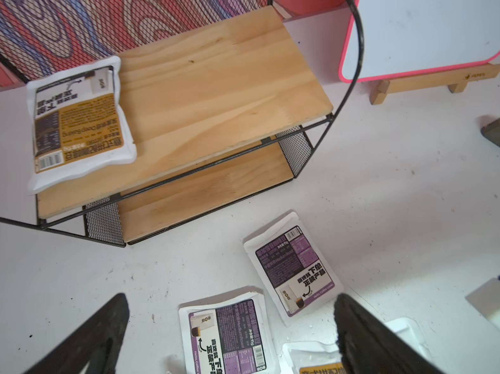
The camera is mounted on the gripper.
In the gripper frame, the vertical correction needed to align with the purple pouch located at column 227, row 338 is 21.0 cm down.
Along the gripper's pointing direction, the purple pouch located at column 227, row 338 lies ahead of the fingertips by 10.5 cm.
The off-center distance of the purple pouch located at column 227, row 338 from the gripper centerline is 0.2 cm left.
